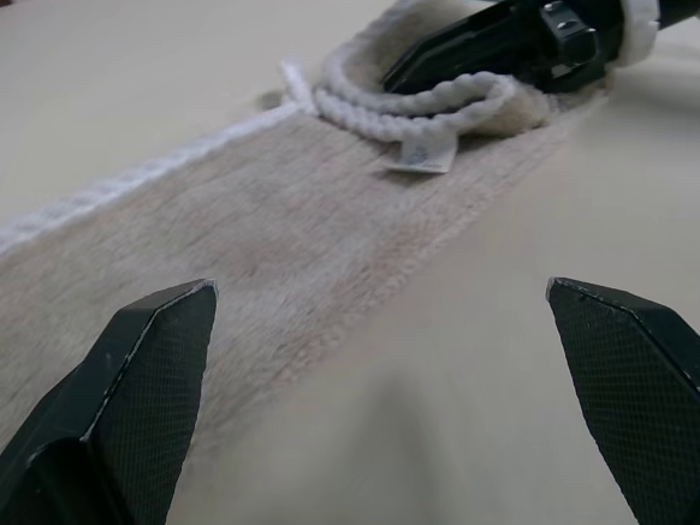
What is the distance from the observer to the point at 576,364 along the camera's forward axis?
0.304 ft

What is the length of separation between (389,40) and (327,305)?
0.154 m

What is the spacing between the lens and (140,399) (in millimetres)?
65

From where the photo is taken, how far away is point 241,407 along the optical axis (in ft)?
0.413

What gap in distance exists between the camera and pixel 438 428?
0.125 m

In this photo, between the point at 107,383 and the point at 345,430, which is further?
the point at 345,430

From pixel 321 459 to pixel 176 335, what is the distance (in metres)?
0.058

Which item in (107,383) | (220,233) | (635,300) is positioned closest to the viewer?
(107,383)

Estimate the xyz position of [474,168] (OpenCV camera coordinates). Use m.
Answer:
(0.051, -0.039, 0.197)

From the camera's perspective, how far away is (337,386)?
0.132 metres

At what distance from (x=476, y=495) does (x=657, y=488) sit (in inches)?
2.05

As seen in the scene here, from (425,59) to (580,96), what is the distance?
79 millimetres

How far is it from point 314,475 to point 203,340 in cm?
4.7

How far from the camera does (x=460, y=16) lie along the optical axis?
0.237 m

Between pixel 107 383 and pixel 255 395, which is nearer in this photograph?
pixel 107 383

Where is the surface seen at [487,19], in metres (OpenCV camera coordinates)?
(0.061, -0.108, 0.210)

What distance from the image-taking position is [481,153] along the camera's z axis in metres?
0.204

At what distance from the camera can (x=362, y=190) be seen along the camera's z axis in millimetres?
188

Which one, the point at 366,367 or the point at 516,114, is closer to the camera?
the point at 366,367

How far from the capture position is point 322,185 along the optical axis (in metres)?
0.190

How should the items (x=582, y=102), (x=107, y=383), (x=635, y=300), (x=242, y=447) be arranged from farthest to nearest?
(x=582, y=102), (x=242, y=447), (x=635, y=300), (x=107, y=383)

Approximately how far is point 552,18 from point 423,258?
11.5 centimetres

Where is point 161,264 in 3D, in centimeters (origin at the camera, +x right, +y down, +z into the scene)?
(-6.4, 0.1, 16.0)
